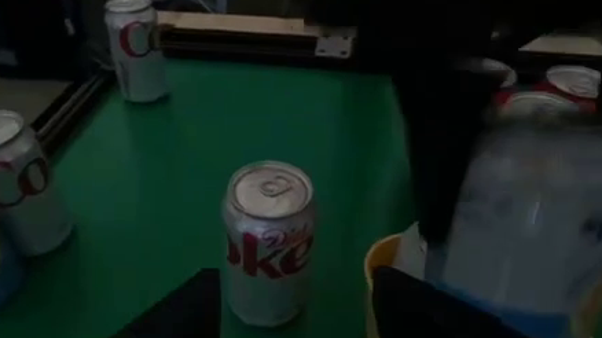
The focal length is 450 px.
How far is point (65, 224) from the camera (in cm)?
41.2
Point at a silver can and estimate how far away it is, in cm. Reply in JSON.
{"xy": [131, 15], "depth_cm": 51.3}
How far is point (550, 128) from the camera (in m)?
0.146
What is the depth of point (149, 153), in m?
0.522
